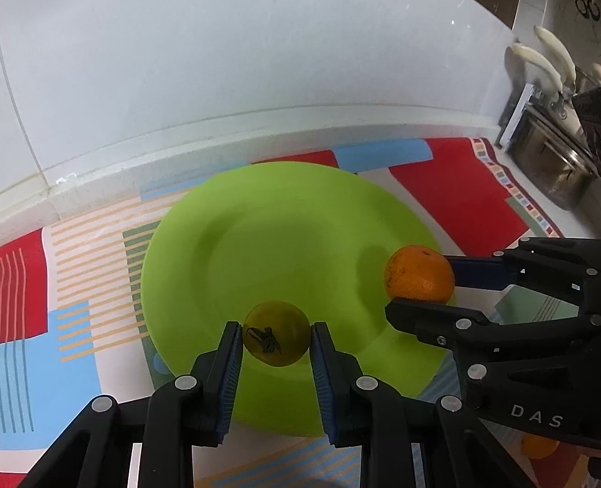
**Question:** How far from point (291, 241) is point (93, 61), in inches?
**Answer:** 8.0 inches.

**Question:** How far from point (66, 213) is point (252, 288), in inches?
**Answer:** 7.0 inches.

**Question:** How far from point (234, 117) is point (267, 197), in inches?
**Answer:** 3.1 inches.

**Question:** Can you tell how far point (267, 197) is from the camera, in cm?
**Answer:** 22.8 centimeters.

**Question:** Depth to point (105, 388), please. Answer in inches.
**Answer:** 4.9 inches.

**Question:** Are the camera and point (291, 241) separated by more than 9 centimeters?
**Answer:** Yes.

